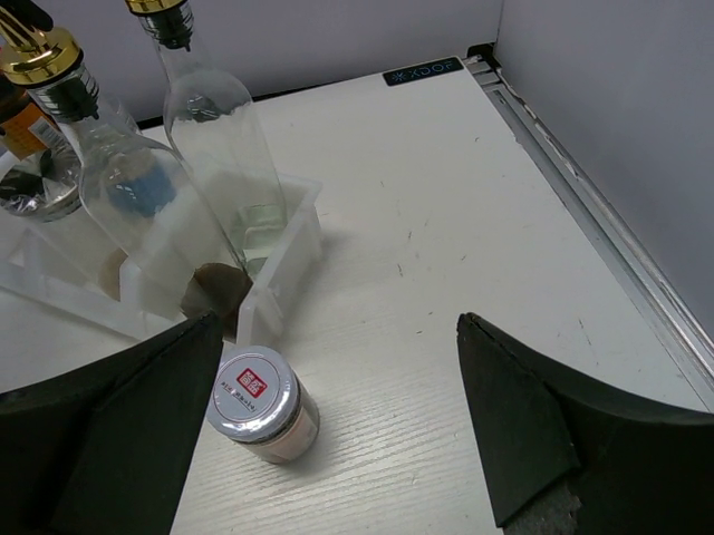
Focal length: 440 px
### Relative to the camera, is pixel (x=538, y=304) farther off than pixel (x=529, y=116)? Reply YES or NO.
NO

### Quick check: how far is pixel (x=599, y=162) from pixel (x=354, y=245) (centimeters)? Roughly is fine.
30 cm

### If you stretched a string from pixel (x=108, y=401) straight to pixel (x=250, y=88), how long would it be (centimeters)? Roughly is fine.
63 cm

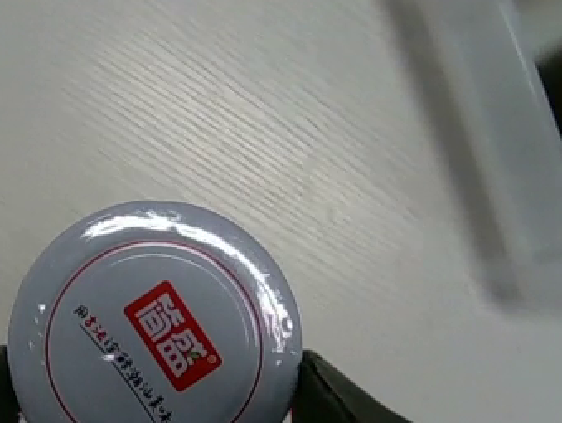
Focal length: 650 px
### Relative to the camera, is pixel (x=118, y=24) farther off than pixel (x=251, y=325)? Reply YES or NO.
YES

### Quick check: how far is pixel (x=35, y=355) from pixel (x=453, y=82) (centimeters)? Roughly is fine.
19 cm

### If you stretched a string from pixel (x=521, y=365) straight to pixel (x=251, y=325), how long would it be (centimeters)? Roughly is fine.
19 cm

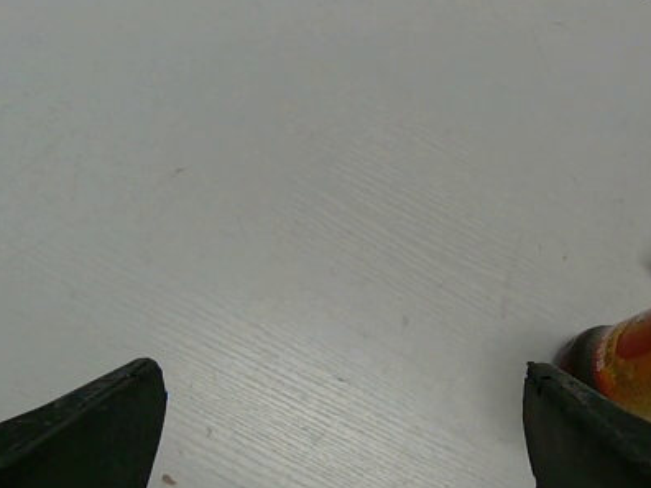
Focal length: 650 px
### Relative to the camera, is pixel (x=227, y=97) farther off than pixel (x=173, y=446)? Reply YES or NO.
YES

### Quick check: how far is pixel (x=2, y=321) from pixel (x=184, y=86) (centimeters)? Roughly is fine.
17 cm

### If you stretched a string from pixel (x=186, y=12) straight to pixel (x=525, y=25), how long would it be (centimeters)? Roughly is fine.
24 cm

